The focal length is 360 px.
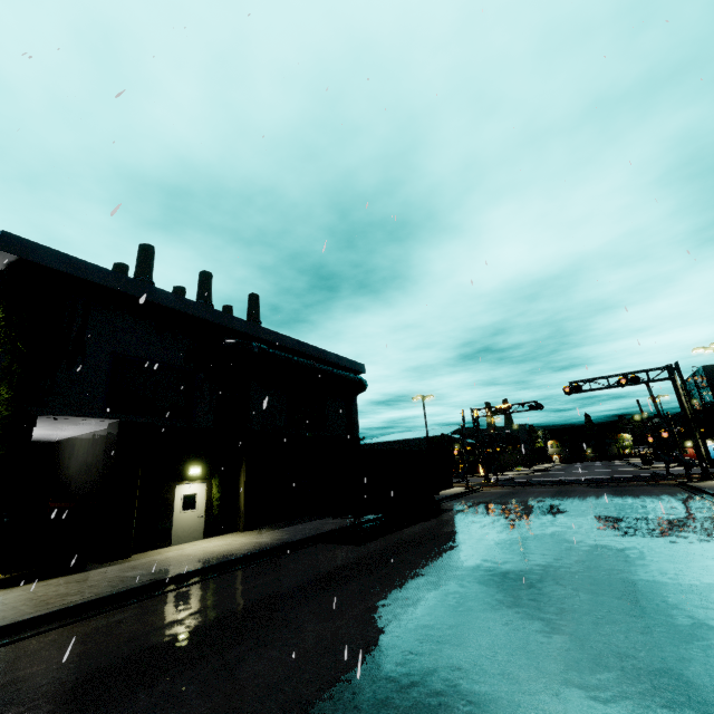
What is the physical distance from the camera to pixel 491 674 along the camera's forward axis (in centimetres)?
489

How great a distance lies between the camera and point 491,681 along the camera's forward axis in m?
4.74

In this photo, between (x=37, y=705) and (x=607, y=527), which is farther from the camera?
(x=607, y=527)

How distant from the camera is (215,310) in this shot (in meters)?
17.9

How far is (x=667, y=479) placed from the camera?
28.5 meters

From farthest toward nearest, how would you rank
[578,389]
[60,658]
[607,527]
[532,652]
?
[578,389] > [607,527] > [60,658] > [532,652]

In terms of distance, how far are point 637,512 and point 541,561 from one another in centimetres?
1044

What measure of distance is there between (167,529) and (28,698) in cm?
1047

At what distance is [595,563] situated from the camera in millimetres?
9406

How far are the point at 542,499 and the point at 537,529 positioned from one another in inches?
457

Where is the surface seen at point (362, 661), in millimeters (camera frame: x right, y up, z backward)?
(77, -4654, -5465)

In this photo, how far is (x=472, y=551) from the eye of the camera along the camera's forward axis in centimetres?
1159

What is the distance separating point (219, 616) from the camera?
764 centimetres

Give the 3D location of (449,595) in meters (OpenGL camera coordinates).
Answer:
(2.04, -5.29, -7.93)

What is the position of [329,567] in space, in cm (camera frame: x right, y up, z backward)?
(-84, -643, -1092)

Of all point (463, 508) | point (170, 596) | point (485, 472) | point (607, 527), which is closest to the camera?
point (170, 596)

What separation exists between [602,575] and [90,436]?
19347 mm

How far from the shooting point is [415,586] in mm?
8664

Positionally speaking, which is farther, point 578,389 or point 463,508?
point 578,389

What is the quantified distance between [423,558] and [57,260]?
1602 cm

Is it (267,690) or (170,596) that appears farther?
(170,596)

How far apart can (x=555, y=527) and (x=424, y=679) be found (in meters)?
12.4

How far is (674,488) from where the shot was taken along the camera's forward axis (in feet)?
83.4
